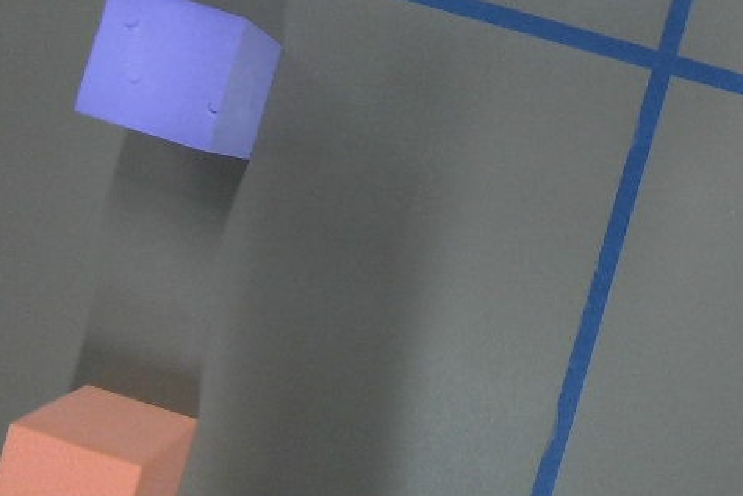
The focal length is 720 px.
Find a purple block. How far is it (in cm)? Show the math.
Position in the image: (179, 68)
Opposite edges: (94, 44), (266, 96)
Apparent size = sqrt((266 - 94)^2 + (96 - 44)^2) = 180 px
Real size: about 8.0 cm
Depth = focal length * real size / apparent size = 720 * 8.0 / 180 = 32.0 cm
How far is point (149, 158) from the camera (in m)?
0.37
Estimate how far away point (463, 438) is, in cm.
36.9
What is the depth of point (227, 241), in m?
0.37
